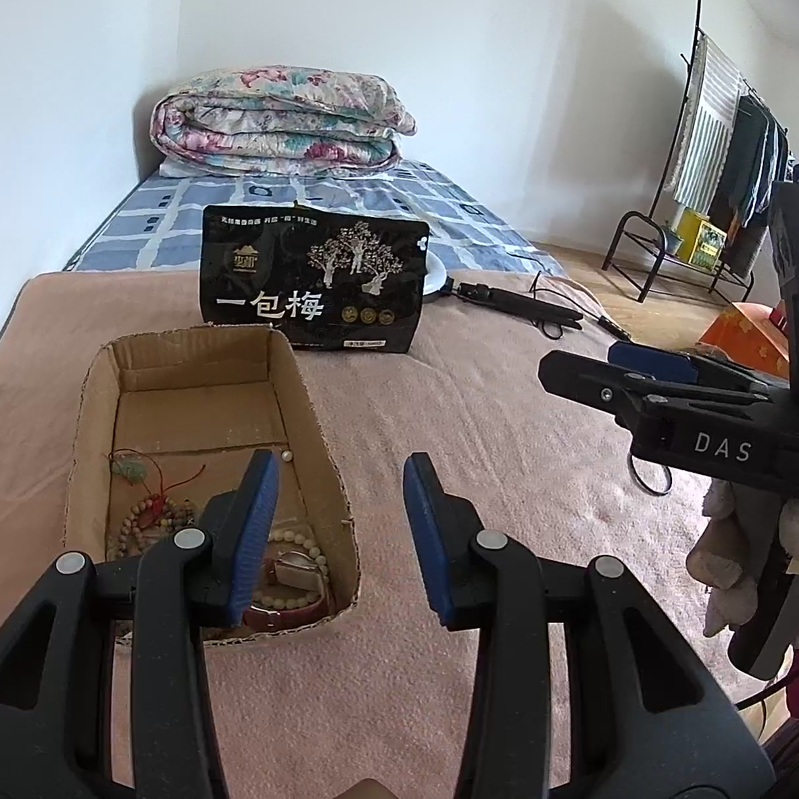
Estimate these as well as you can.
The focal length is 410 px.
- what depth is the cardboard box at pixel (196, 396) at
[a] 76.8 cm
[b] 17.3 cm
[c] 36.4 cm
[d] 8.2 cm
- [c]
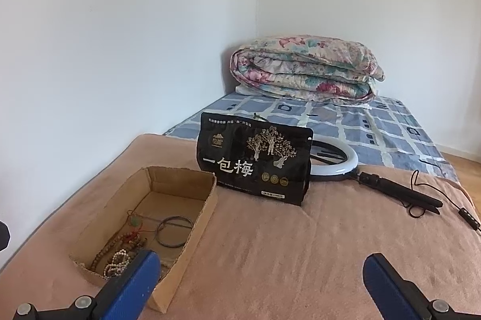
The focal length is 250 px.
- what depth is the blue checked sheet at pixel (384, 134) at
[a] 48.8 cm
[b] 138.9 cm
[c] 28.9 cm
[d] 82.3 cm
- [d]
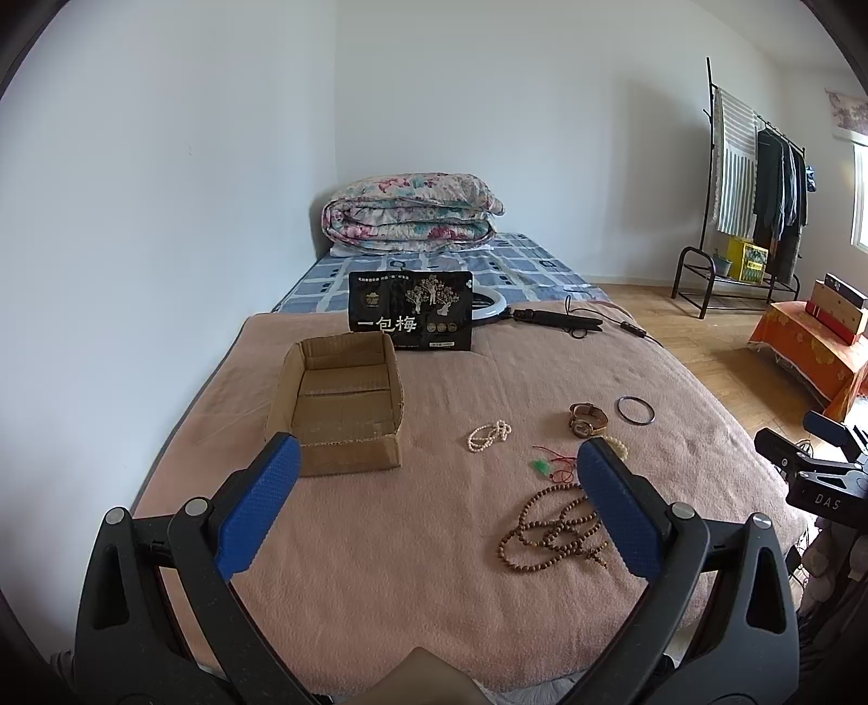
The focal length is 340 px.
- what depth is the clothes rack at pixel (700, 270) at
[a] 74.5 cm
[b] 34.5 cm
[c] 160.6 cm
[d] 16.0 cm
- [c]
